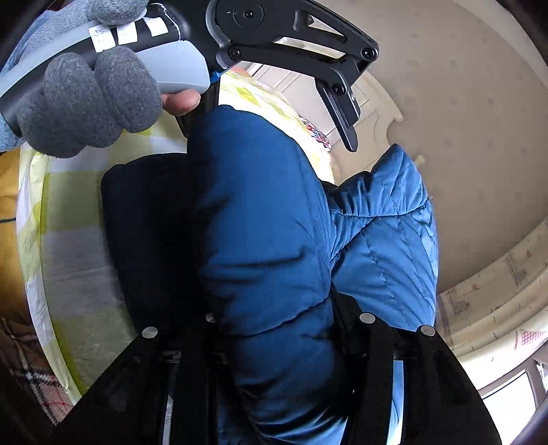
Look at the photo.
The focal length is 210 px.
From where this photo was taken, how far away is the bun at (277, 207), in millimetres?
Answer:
This image doesn't seem to have a bun in it.
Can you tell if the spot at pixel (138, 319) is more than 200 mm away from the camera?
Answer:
no
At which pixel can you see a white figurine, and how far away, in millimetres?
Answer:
I can't answer that: there isn't a white figurine in the photo.
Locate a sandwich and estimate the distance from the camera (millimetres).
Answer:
I can't see the sandwich here.
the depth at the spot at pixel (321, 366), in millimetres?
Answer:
Estimated at 62 mm.
